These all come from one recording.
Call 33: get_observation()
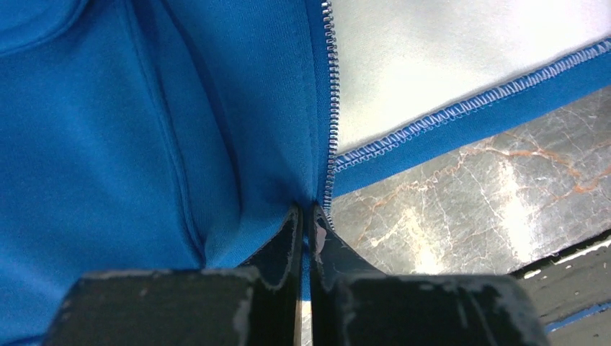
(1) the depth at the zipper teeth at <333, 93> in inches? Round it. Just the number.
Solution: 5
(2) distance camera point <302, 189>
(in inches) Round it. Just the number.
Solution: 5
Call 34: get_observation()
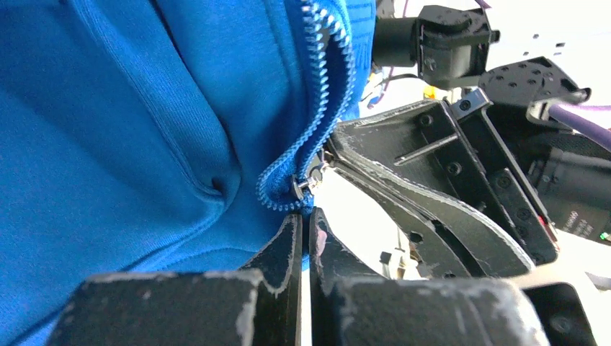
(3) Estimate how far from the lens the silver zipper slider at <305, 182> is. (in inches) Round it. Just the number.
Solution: 5
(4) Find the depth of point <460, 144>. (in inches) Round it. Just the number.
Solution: 6
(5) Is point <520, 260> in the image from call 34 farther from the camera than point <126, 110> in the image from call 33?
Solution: yep
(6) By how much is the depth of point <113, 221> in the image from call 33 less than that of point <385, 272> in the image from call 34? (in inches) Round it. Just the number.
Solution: 25
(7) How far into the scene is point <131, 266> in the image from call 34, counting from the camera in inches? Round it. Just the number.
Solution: 6
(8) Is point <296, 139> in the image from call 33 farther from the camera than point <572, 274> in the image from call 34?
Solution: nope
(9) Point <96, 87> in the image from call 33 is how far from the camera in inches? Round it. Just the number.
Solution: 4
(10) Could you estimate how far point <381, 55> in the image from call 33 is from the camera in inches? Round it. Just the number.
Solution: 5
